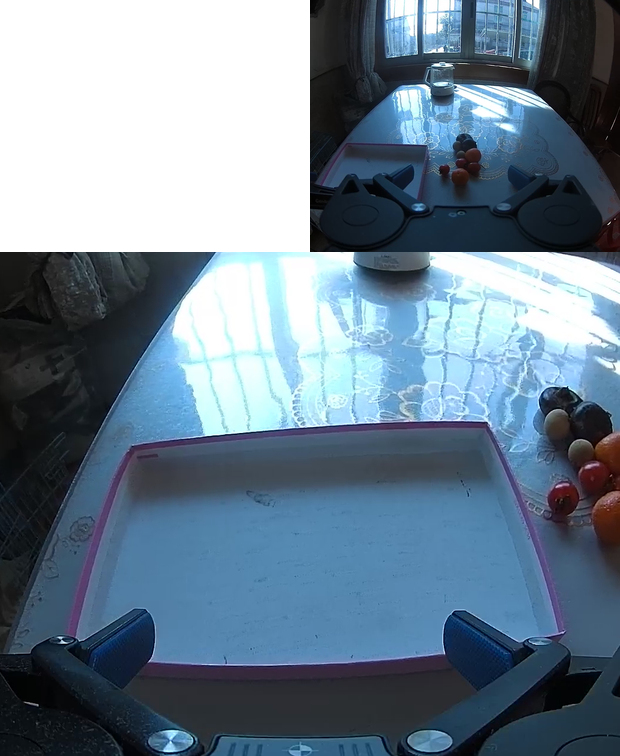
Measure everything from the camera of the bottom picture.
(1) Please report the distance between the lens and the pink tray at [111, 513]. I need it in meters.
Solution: Roughly 0.312 meters from the viewpoint.
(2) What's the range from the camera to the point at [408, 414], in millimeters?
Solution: The point at [408, 414] sits about 393 millimeters away.
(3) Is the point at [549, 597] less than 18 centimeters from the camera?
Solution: No
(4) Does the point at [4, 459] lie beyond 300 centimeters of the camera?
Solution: No
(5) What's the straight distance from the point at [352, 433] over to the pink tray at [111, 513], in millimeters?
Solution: Just about 195 millimeters.
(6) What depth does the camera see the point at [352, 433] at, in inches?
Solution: I'd estimate 13.4 inches.
